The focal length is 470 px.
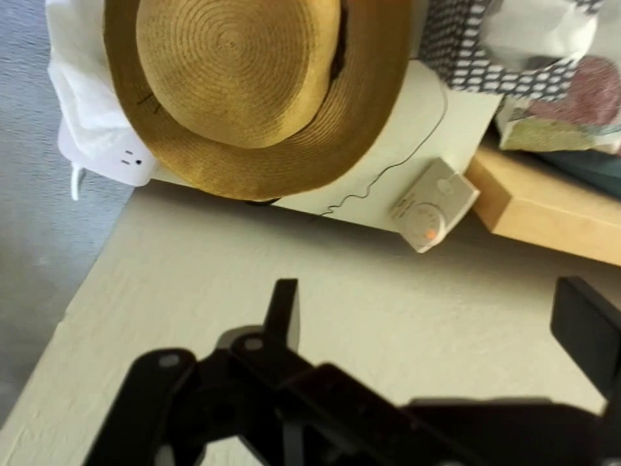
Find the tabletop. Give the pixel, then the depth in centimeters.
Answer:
[405, 139], 57.0 centimeters

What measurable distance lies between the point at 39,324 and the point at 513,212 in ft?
4.989

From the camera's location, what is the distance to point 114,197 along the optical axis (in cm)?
133.4

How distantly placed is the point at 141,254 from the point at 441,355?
0.338m

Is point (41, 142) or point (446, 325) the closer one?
point (446, 325)

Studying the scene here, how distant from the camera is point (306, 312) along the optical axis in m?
0.509

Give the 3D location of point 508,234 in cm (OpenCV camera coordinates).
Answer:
(23.8, 0.2, 55.6)

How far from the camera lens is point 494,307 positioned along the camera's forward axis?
0.595 m

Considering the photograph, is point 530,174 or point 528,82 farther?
point 530,174

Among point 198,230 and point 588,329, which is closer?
point 588,329

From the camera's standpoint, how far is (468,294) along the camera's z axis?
23.68 inches

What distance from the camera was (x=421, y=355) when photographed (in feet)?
1.654

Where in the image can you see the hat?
(233,72)

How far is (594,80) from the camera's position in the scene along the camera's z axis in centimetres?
57.8

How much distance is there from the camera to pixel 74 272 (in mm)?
1459

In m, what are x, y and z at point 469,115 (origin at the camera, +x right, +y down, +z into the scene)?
(0.192, -0.141, 0.561)

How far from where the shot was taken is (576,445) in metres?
0.082

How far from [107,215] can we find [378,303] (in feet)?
3.432

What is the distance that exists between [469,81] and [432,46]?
3.23 inches
